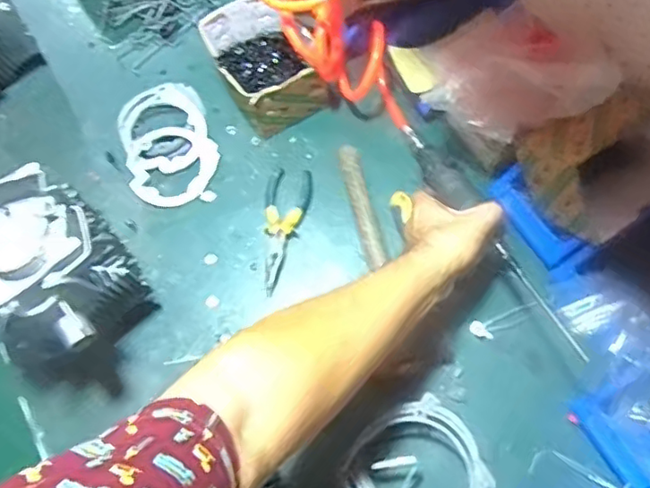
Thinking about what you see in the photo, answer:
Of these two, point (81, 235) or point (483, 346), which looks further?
point (483, 346)

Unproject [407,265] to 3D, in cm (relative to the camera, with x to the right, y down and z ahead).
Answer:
(7.2, 1.8, 52.3)

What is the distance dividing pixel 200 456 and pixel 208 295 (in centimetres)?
42.3

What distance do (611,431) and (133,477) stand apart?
0.50m

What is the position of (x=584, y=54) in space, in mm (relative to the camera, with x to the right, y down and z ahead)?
(305, -223, 669)

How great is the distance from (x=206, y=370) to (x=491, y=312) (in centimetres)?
40.3

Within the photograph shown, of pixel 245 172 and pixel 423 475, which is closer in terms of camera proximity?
pixel 423 475

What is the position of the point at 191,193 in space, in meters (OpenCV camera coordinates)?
(-0.169, -0.065, 0.764)

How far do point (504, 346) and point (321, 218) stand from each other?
0.857 feet

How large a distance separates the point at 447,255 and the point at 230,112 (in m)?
0.40

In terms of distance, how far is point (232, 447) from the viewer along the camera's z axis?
351mm

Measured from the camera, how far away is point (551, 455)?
637mm

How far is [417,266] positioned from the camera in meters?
0.53

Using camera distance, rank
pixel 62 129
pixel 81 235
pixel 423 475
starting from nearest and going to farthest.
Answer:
pixel 81 235 → pixel 423 475 → pixel 62 129

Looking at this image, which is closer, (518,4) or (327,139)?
(518,4)

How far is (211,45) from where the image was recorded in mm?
768

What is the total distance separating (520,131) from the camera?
2.106 feet

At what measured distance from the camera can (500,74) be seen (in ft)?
1.90

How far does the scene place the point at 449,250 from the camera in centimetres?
55.3

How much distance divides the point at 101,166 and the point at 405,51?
16.48 inches

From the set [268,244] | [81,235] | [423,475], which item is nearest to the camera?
[81,235]

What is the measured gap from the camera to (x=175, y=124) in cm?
78.7

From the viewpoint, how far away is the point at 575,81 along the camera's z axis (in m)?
0.51
